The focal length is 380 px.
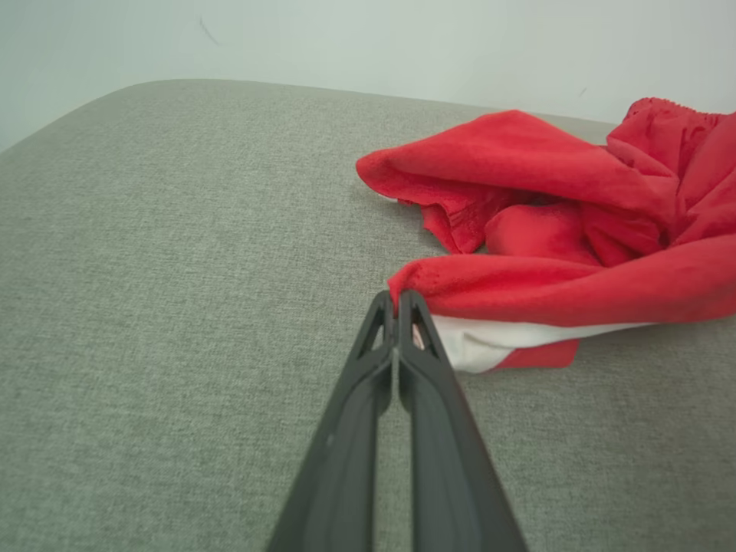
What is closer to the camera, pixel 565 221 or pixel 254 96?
pixel 565 221

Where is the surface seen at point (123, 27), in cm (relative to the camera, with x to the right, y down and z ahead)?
(-35.6, -36.1, 54.8)

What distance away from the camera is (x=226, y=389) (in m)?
0.147

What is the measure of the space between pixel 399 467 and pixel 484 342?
0.056 metres

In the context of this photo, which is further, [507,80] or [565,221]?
[507,80]

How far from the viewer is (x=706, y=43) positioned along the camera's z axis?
48.0 cm

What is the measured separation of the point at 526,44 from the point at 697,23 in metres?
0.236

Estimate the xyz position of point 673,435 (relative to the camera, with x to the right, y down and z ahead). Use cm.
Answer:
(12.4, 6.5, 13.6)

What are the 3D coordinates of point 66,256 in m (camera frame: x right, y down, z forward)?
(-0.152, -0.010, 0.190)

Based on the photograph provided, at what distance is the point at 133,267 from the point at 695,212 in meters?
0.275

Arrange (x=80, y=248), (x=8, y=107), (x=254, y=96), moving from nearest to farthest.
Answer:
(x=80, y=248)
(x=254, y=96)
(x=8, y=107)

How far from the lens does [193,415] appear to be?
0.463 ft

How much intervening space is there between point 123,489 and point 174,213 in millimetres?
142

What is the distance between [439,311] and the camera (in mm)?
132

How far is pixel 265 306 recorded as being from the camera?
6.74 inches

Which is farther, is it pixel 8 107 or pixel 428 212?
pixel 8 107

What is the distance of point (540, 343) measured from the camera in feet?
0.450

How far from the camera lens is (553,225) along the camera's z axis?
6.84 inches

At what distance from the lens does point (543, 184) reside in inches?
6.62

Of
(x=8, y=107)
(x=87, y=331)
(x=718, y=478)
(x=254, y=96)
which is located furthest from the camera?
(x=8, y=107)

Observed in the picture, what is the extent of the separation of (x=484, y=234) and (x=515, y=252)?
0.094 feet

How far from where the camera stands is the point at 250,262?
0.616 feet

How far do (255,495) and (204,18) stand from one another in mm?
630
